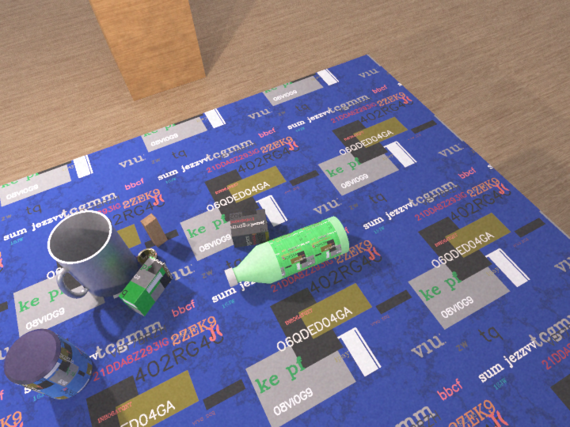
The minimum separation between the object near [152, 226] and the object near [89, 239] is 0.04 metres.
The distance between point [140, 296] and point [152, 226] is 0.13 metres.
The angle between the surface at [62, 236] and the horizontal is 90 degrees.
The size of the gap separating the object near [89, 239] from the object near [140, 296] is 0.03 metres.
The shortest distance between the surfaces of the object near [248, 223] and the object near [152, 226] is 0.12 metres.
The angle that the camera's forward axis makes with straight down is 35 degrees.
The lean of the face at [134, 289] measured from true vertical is 90 degrees.
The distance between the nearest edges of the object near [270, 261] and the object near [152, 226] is 0.15 metres.
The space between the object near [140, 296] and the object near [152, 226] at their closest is 0.05 metres.
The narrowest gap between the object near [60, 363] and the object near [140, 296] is 0.09 metres.
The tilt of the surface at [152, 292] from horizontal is 90 degrees.
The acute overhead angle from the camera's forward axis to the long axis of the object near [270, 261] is 69 degrees.
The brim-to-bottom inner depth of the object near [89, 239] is 0.12 metres.
